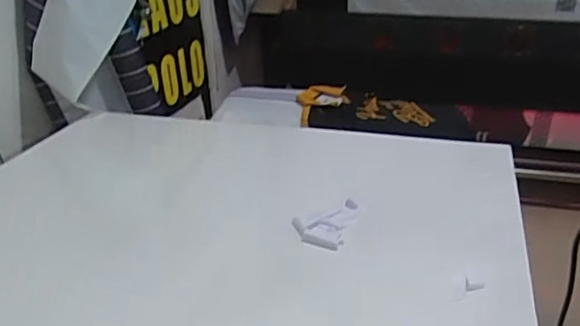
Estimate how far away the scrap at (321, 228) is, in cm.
109.6
